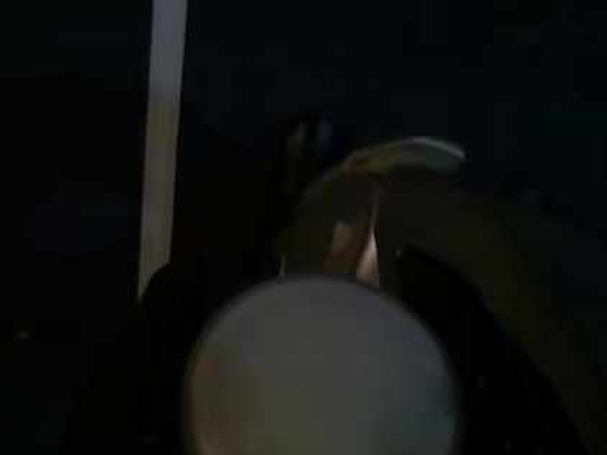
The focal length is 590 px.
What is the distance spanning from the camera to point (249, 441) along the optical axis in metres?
0.074

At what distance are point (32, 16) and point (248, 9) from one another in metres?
0.214

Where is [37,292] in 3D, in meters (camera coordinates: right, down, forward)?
(-0.288, 0.071, 0.615)

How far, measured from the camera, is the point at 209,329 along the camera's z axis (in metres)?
0.085

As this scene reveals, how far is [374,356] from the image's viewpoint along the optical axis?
8.3 centimetres

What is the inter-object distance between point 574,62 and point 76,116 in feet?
1.759

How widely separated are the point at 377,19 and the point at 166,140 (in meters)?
0.252

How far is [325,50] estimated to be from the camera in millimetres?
596

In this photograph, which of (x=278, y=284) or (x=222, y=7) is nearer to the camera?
(x=278, y=284)

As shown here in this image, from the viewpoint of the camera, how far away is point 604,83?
0.653 metres

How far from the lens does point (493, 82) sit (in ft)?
2.083

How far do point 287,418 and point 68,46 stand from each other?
0.576 m

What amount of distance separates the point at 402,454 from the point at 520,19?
0.632 metres

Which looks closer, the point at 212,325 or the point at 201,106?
the point at 212,325

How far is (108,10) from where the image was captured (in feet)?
1.825

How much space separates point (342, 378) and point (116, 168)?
56.5 cm

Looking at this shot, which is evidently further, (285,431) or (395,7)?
(395,7)

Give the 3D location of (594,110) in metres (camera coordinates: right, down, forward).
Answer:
(0.323, -0.130, 0.659)

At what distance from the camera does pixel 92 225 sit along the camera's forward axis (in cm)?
61.5

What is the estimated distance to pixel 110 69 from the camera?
572mm

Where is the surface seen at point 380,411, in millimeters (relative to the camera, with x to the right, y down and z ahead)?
(10, 24, 78)
